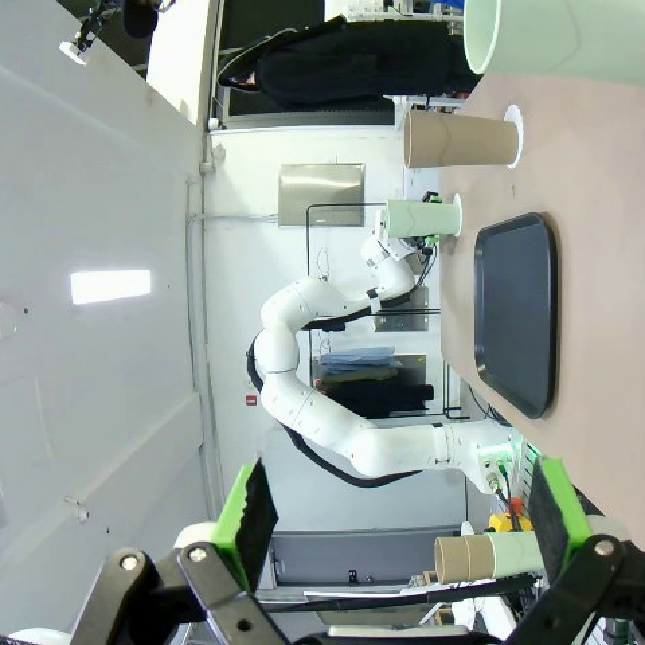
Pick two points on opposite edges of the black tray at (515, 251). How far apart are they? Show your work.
Actual size ≈ 26.3 cm
Edge pixels: (516, 218), (516, 406)
Size in the image = 406 − 218 = 188 px
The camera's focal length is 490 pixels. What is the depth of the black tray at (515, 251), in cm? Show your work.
Distance from the camera = focal length × actual size / size in the image = 490 × 26.3 / 188 = 68.5 cm
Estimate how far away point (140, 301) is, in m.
2.989
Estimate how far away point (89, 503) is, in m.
2.082
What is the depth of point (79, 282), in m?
2.192
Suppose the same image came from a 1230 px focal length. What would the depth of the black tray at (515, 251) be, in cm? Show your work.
Distance from the camera = focal length × actual size / size in the image = 1230 × 26.3 / 188 = 172.1 cm
